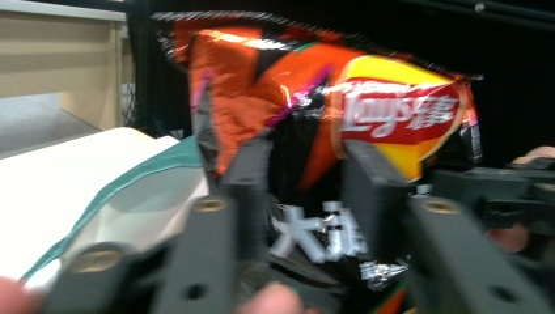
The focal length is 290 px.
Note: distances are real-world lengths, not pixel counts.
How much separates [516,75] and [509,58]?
0.055 meters

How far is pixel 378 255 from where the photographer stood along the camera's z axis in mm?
87

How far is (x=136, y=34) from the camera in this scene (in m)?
1.226

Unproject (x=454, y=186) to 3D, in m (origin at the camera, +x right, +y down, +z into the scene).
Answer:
(0.093, 0.015, 0.148)

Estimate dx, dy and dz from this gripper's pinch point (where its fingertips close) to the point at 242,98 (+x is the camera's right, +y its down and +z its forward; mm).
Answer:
(-26, -30, 24)

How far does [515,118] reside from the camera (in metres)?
0.869

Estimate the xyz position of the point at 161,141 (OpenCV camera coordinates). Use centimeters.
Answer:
(-19.6, -2.6, 47.9)

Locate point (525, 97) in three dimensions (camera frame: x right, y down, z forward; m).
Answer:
(0.738, -0.178, 0.839)

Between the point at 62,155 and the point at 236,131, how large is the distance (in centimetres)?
39.2

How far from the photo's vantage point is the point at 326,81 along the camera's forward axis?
0.126m

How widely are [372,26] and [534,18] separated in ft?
1.379

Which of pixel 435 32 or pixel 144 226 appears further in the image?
pixel 435 32

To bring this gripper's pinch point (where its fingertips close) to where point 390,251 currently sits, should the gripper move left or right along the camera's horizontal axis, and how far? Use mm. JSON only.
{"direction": "right", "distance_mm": 24}

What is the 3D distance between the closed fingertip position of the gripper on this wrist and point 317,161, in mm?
20

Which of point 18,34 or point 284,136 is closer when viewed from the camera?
point 284,136

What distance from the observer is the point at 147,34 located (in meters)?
1.209

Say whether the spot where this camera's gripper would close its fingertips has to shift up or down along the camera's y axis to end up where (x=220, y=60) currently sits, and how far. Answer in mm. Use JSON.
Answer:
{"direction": "up", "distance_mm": 51}

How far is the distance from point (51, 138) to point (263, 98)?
1926 mm

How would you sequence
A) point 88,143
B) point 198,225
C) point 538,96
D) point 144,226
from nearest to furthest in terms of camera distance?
point 198,225 → point 144,226 → point 88,143 → point 538,96

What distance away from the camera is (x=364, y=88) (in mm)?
137

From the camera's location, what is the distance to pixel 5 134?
1.511 meters

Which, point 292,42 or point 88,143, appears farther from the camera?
point 88,143

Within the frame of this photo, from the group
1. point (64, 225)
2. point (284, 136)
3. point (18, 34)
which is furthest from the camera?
point (18, 34)

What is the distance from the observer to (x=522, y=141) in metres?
0.881

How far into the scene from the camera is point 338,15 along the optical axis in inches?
37.71

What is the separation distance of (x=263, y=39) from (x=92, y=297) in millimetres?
120
